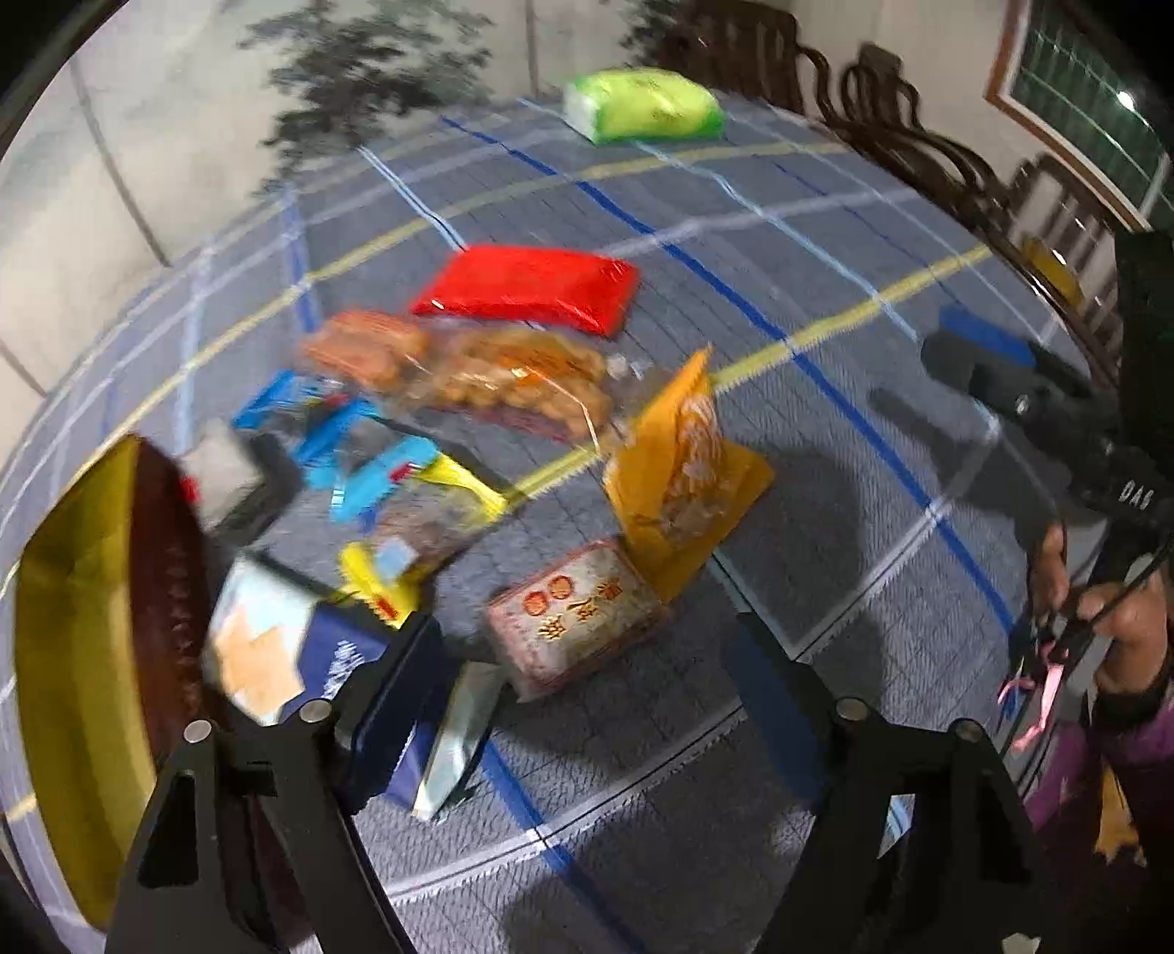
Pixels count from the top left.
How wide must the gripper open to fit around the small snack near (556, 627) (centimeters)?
about 3.1 cm
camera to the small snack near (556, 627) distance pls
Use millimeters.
about 122 mm
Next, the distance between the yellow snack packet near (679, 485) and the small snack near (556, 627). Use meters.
about 0.055 m
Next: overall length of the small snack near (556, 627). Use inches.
about 1.8 in
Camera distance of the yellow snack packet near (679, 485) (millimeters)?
about 133 mm
